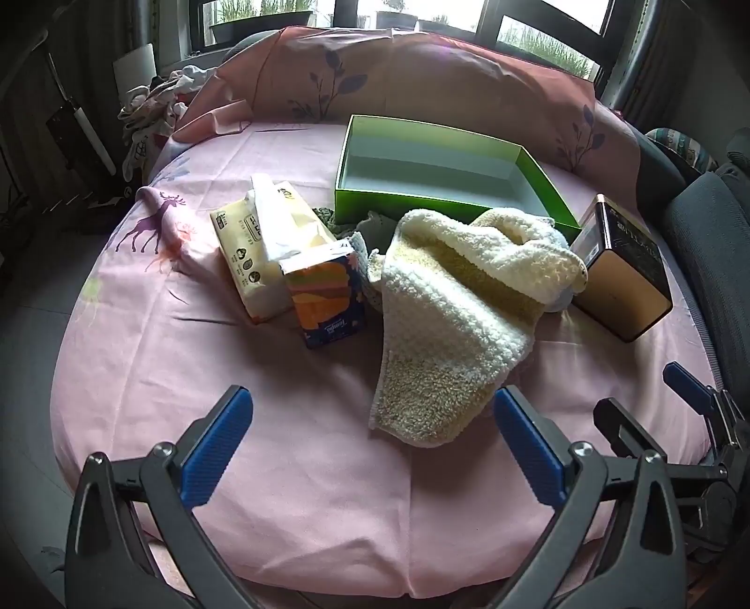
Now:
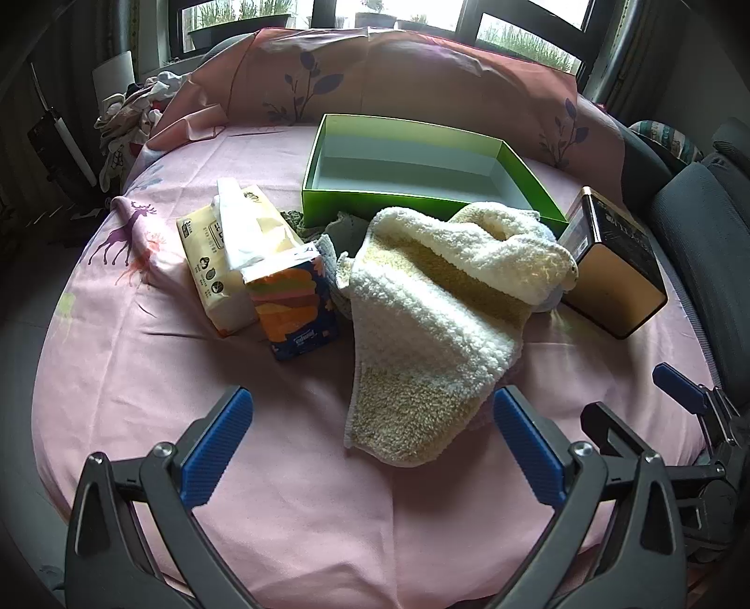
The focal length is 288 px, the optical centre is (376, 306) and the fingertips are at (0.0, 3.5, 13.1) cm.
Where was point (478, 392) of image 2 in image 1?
[493, 379]
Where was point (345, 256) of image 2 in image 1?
[376, 253]
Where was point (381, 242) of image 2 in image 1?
[409, 241]
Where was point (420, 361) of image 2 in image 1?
[442, 350]
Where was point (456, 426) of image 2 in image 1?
[473, 410]
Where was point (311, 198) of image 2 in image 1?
[343, 197]
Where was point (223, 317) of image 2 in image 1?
[258, 305]
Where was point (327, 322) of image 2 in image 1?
[357, 313]
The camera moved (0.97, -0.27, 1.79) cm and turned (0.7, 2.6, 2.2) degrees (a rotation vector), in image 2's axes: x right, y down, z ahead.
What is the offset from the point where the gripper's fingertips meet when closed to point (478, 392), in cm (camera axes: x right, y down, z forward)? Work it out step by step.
Match in image 1: (493, 379)
Lens distortion: small
Without the rotation = (493, 379) rotated by (-0.7, -2.6, -2.2) degrees = (481, 377)
Shift in y = 377 - 392 = -15 px
Pixels from centre = 377 - 306 = 71 px
Depth = (focal length × move down - pixels from centre × move ahead) / shift = (288 × (-0.27) - 71 × 1.79) / (-15) = (-77.76 - 127.09) / (-15) = -204.85 / (-15) = 13.7 cm
Right of the camera ≈ 5.3 cm
Down from the camera ≈ 4.4 cm
Offset = (right, down, depth) - fingertips = (5.3, 4.4, 13.7) - (0.0, 3.5, 13.1) = (5.3, 0.9, 0.6) cm
Between the fingers? no
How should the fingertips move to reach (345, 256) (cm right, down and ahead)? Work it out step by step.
Match in image 1: (376, 253)
Lens distortion: small
Without the rotation = (376, 253) rotated by (-0.7, -2.6, -2.2) degrees = (361, 257)
Shift in x = 361 - 345 = 16 px
Pixels from centre = 361 - 376 = -15 px
Depth = (focal length × move right - pixels from centre × move ahead) / shift = (288 × 0.97 - (-15) × 1.79) / 16 = (279.36 - (-26.85)) / 16 = 306.21 / 16 = 19.1 cm
Right of the camera = (x - centre x) × depth / focal length = (345 - 376) × 19.1 / 288 = -2.1 cm
Down from the camera = (y - centre y) × depth / focal length = (256 - 306) × 19.1 / 288 = -3.3 cm
Offset = (right, down, depth) - fingertips = (-2.1, -3.3, 19.1) - (0.0, 3.5, 13.1) = (-2.1, -6.8, 6.0) cm
Between the fingers? no
